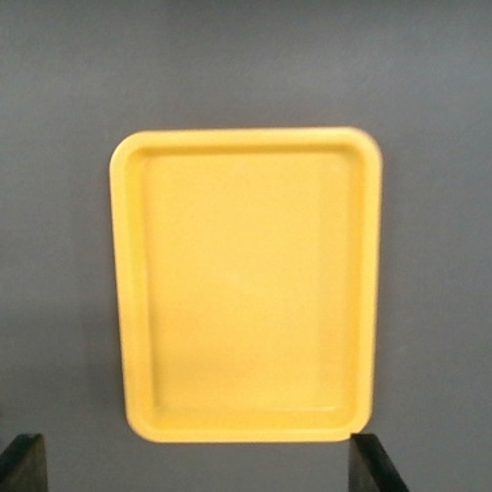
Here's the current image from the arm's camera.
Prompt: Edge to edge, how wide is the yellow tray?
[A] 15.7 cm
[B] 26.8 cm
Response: B

